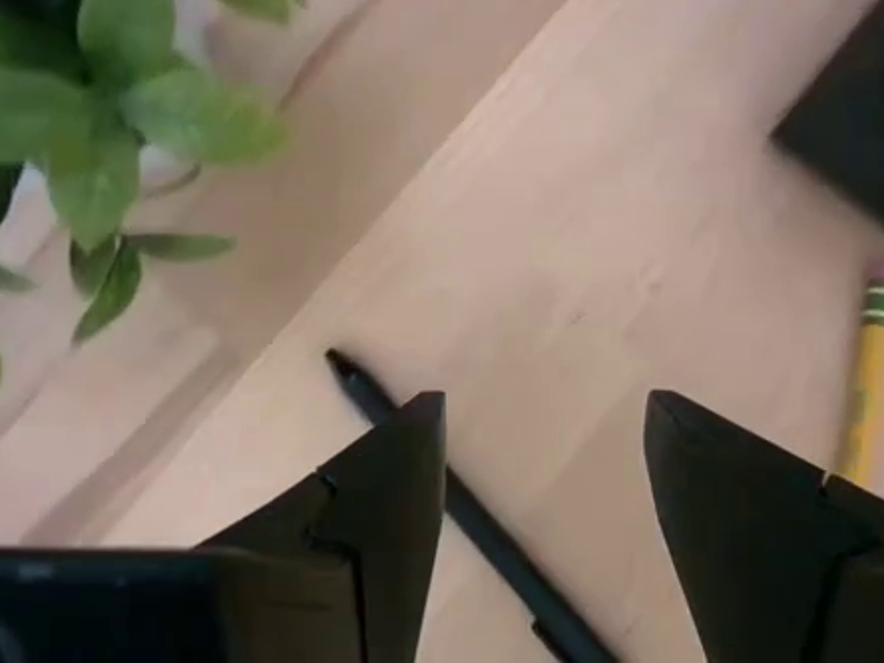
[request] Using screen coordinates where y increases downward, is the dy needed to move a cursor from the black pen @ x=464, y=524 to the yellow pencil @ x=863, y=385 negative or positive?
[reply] Negative.
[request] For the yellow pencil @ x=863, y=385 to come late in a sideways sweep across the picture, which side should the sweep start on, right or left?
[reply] Left.
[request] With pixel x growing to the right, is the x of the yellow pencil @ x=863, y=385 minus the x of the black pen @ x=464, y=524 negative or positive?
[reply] Positive.
